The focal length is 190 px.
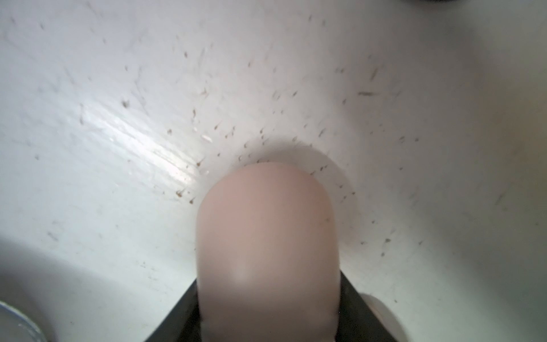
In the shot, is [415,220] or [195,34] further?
[415,220]

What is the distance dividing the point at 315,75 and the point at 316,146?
31mm

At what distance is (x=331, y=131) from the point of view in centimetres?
9.7

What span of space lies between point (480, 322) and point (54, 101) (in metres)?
0.315

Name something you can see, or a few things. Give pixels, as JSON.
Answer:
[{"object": "pink mouse", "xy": [265, 230]}]

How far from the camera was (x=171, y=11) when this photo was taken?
7.4 centimetres

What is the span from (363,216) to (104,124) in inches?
5.41

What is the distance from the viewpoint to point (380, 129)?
0.101 metres

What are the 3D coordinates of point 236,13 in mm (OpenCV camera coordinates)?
(-14, -58, 77)

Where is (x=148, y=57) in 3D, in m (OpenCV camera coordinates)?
(-0.050, -0.042, 0.077)

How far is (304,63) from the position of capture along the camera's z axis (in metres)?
0.086

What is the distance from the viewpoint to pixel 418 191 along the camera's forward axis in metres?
0.116

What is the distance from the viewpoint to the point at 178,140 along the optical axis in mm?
87

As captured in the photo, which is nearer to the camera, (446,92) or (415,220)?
(446,92)

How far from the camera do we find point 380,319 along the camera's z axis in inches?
5.65

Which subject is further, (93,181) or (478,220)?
(478,220)

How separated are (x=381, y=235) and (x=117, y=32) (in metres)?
0.163

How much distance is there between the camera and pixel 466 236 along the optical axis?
5.24 inches
